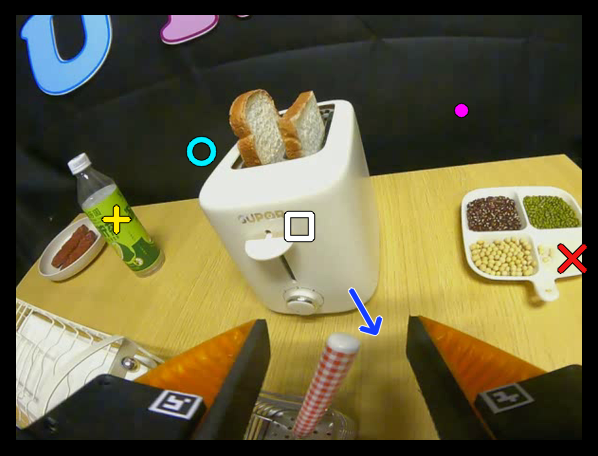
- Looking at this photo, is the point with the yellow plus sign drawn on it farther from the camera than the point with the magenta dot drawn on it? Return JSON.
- {"result": false}
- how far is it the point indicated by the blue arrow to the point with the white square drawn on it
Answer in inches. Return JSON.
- {"result_in": 5.5}
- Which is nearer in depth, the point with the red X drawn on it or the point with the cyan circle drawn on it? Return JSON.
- {"result": "point with the red X drawn on it"}
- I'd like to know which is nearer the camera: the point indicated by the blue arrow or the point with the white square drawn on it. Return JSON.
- {"result": "point with the white square drawn on it"}
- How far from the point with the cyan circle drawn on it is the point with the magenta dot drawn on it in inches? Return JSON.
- {"result_in": 19.8}
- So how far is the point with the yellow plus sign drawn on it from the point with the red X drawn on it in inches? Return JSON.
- {"result_in": 21.2}
